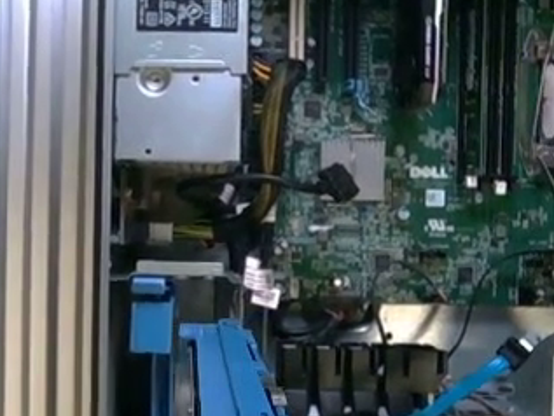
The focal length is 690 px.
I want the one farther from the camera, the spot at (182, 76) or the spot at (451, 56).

the spot at (451, 56)

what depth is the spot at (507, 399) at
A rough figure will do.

48 cm

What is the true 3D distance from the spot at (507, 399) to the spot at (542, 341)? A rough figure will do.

6 cm

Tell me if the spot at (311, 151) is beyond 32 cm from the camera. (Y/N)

Y

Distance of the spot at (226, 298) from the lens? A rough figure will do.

37 cm

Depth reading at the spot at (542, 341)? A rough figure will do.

44 cm

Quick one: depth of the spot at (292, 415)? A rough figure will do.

41 cm

